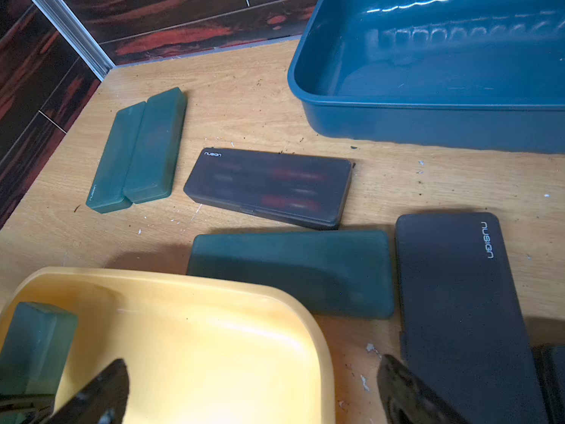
<question>How far does the hand need to go straight ahead to be even with the green case at 150,177? (in cm) Use a full sentence.</question>
<answer>The remaining forward travel before the fingers are even with the green case at 150,177 is 29.1 cm.</answer>
<question>What's the distance from the claw tips to the outer black case at 465,344? (in cm) Use a full sentence.</question>
<answer>The outer black case at 465,344 lies roughly 16.2 cm from the fingertips.</answer>
<question>How far across, left or right, is the yellow tray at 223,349 from the jaws? (in cm) Use a full sentence.</question>
<answer>Lining my fingers up with the yellow tray takes a sideways move of 2.7 cm to the left.</answer>
